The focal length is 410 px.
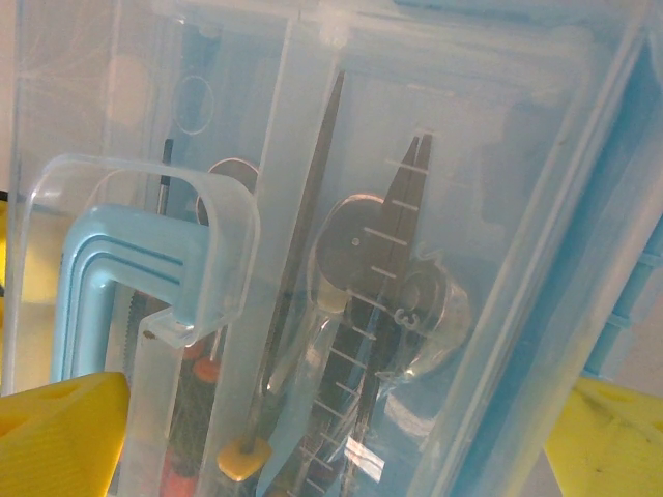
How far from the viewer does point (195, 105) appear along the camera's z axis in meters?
0.24

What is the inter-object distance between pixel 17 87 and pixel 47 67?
4.8 centimetres

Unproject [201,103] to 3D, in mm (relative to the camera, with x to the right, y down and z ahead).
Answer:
(-74, -84, 235)

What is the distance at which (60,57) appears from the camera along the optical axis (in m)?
0.30

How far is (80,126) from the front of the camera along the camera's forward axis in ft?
0.97

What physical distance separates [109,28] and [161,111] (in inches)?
2.92

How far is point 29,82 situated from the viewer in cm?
32.2

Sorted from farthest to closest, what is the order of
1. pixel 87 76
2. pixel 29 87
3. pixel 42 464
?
pixel 29 87 → pixel 87 76 → pixel 42 464

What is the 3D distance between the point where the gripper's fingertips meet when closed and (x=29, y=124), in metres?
0.37

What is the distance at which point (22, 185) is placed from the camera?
34.6 cm

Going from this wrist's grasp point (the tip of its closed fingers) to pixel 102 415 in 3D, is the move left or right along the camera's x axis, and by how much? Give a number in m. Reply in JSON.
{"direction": "left", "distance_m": 0.049}

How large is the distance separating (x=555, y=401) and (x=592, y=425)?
10 millimetres

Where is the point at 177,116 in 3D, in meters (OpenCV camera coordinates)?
(-0.092, -0.080, 0.246)

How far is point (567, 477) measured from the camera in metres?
0.08

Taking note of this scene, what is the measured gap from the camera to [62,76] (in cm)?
29.9

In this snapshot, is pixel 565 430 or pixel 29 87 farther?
pixel 29 87

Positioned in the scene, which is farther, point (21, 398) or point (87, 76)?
point (87, 76)

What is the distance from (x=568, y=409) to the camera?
3.30 inches

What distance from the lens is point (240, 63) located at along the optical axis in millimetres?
217

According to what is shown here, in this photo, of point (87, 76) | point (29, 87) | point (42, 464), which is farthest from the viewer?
point (29, 87)

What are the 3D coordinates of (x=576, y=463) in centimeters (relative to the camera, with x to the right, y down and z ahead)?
(5.0, 4.3, 8.1)

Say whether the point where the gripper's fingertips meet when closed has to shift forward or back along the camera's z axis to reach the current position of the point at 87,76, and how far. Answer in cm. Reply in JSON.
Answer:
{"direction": "forward", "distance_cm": 19.1}

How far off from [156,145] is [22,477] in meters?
0.23

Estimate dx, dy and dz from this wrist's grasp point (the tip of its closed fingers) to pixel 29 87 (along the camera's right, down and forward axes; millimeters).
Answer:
(-242, -163, 229)

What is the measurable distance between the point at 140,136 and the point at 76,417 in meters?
0.23

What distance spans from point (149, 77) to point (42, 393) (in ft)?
0.75

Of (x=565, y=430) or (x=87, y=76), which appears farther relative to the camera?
(x=87, y=76)
